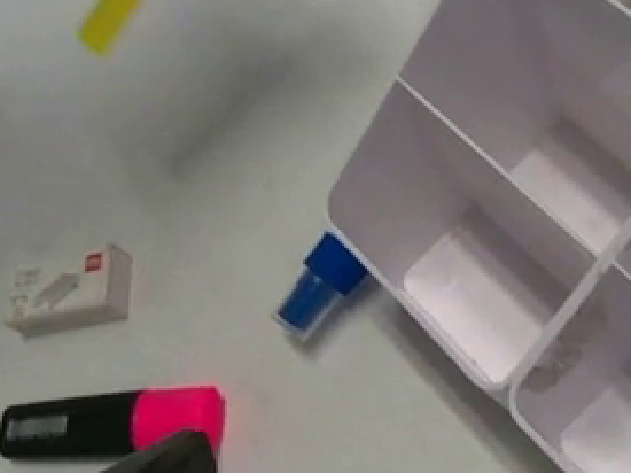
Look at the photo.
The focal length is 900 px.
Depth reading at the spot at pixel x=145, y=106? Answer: 0.464 m
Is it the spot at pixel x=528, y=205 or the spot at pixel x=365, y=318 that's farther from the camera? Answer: the spot at pixel x=365, y=318
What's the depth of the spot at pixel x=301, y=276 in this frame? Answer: 0.359 m
